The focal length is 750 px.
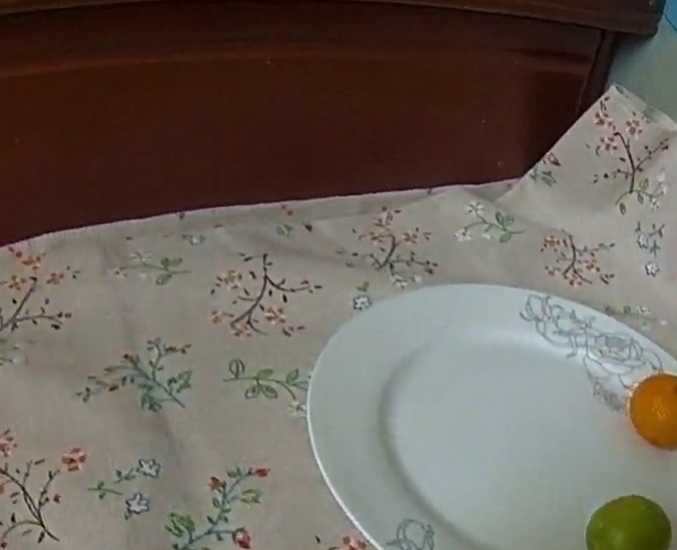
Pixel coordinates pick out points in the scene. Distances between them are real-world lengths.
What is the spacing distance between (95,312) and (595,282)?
0.284 meters

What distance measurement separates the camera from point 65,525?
0.249 metres

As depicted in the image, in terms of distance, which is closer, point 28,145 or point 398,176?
point 28,145

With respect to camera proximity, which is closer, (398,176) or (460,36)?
(460,36)

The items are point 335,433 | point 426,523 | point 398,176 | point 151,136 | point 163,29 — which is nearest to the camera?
point 426,523

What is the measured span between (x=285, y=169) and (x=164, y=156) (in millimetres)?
71

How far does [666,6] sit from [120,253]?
1.186 feet

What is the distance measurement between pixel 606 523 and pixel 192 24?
29.0 centimetres

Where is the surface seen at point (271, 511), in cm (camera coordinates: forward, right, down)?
(26.9, -2.6, 8.8)

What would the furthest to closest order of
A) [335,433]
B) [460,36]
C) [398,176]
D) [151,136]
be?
[398,176], [460,36], [151,136], [335,433]

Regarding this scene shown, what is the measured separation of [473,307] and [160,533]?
195 mm

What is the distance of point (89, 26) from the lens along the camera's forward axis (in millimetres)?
329

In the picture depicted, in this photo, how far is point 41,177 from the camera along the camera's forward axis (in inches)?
14.33

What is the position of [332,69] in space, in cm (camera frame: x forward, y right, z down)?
(39.3, -0.5, -11.2)

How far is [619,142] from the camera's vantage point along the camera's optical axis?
0.420 metres

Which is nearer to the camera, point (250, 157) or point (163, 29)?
point (163, 29)

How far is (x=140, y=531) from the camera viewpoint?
0.250 m

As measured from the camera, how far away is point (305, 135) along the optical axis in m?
0.414

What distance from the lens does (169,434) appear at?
11.58 inches

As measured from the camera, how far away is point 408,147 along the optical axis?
44.4 cm

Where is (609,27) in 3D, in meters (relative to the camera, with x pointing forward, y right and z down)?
(0.423, 0.161, -0.159)

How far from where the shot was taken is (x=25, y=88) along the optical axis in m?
0.333

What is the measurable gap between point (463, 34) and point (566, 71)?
0.274 ft
